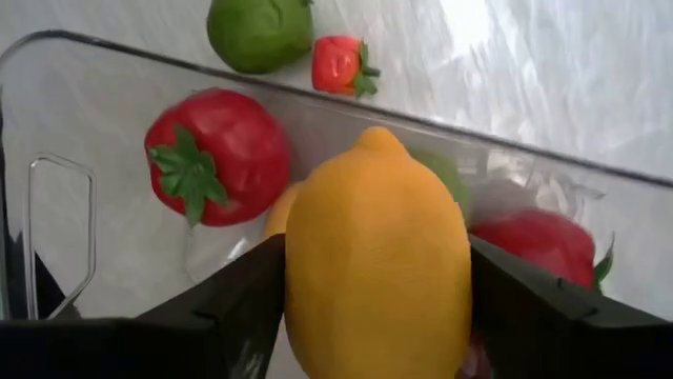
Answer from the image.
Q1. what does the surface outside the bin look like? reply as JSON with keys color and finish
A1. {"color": "silver-gray", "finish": "shiny"}

Q2. how about the yellow lemon at (x=379, y=264), is it farther than 2 inches from the camera
Format: JSON
A2. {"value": true}

Q3. is the point at (x=224, y=57) closer than 13 inches to the camera
Format: JSON
A3. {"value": true}

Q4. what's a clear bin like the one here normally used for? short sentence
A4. It's normally used for holding or storing items.

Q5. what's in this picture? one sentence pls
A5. A dark gripper holds a yellow lemon-like fruit over a clear bin with red tomatoes in it, with a green fruit and a small strawberry lying outside the bin.

Q6. Which is further off, the small red strawberry at (x=339, y=65) or the point at (x=28, y=46)? Format: JSON
A6. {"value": "point at (x=28, y=46)"}

Q7. Give the depth of the point at (x=357, y=255) relative to the camera. I need it in inches. Format: JSON
A7. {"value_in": 3.1}

